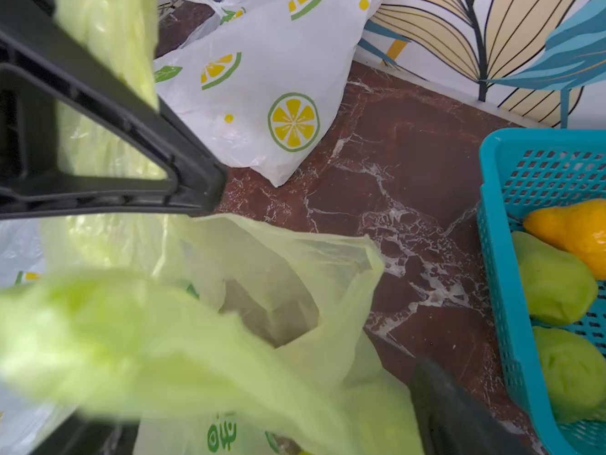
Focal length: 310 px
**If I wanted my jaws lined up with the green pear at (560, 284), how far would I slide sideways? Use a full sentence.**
In the left-right direction, the green pear at (560, 284) is displaced from the claw by 25.1cm right.

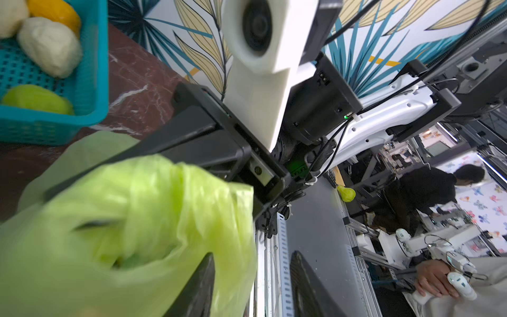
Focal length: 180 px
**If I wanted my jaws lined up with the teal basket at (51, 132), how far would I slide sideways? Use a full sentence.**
In the left-right direction, the teal basket at (51, 132) is displaced from the claw by 27.0cm left.

